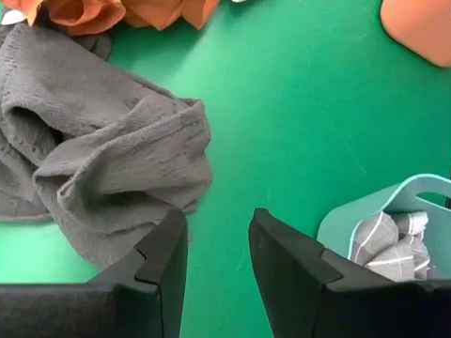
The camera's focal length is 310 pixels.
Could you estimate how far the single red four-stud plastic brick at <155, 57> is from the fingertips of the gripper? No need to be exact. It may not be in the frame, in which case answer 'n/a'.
n/a
